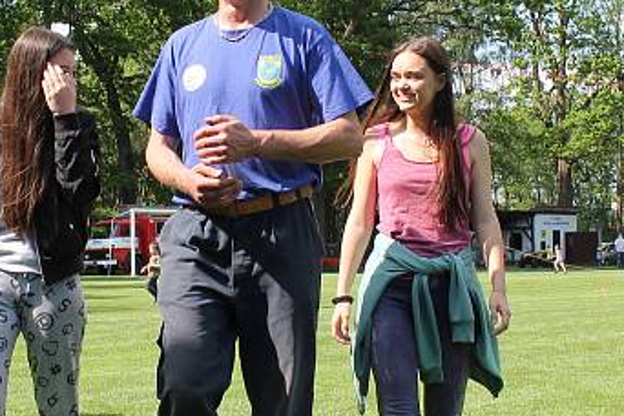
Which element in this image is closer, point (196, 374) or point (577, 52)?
point (196, 374)

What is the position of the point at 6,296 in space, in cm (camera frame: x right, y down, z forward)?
(-106, 31, 412)

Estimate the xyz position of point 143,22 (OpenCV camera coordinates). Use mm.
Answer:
(-6165, -6760, 43231)

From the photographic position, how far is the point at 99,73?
142 ft

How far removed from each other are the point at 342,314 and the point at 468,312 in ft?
1.55

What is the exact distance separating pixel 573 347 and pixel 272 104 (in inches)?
372

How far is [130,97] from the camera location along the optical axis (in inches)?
1807

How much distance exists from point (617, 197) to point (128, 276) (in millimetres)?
36054

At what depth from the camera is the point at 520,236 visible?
5407 cm

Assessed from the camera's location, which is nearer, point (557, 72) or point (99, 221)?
point (99, 221)

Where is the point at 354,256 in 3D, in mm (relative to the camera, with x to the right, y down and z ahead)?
(163, 185, 4609)

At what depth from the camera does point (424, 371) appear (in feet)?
14.6

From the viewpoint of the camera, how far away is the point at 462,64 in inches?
2291

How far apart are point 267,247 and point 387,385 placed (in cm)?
87

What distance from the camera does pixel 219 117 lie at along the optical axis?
363 cm

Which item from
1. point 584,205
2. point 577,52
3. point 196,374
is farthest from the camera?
point 584,205

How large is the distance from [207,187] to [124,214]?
123 feet

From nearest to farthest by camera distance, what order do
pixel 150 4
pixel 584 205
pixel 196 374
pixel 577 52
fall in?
1. pixel 196 374
2. pixel 150 4
3. pixel 577 52
4. pixel 584 205

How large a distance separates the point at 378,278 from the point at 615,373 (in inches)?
253

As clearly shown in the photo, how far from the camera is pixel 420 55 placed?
182 inches

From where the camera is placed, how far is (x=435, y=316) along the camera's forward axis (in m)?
4.53

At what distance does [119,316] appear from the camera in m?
17.3

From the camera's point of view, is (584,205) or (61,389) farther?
(584,205)
